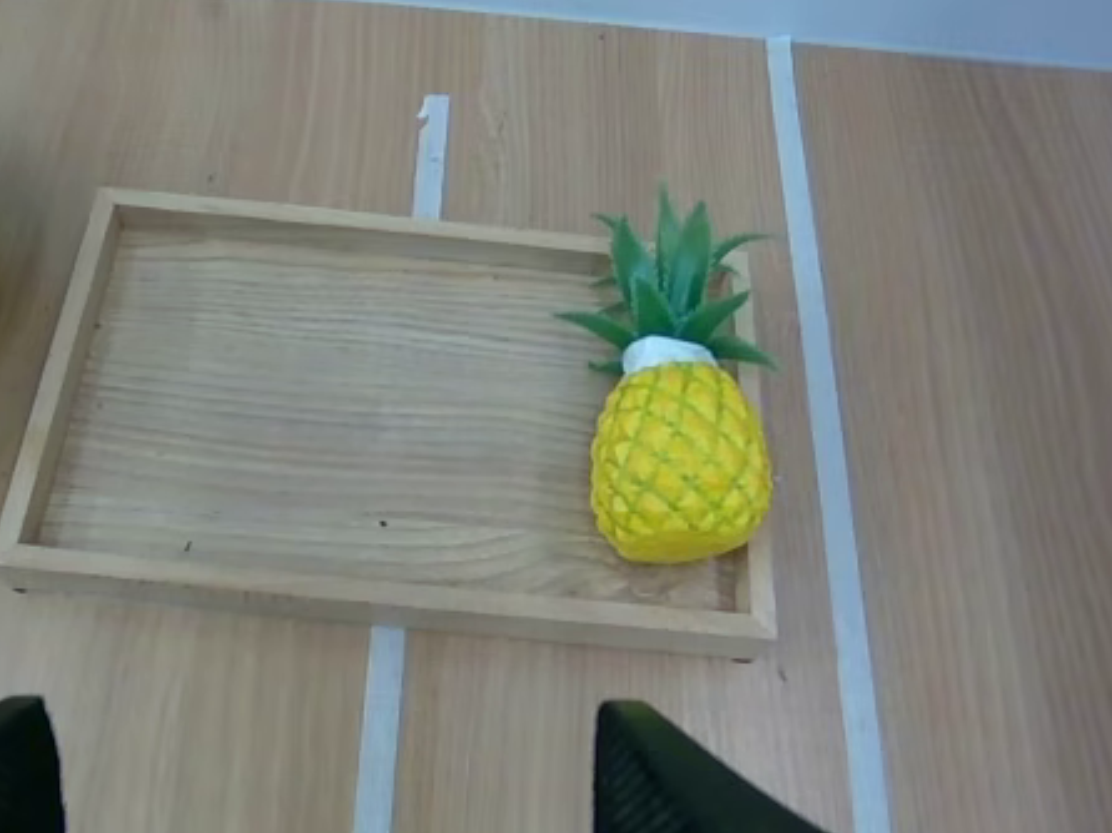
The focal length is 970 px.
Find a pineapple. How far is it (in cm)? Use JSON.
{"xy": [681, 472], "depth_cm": 29.6}
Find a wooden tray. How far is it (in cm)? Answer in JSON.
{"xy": [305, 410], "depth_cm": 36.2}
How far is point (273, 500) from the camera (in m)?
0.35
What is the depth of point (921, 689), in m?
0.34
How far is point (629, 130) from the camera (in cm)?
44.1
